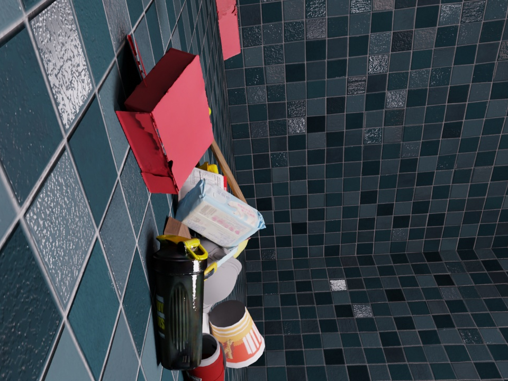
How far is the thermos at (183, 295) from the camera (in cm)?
82.9
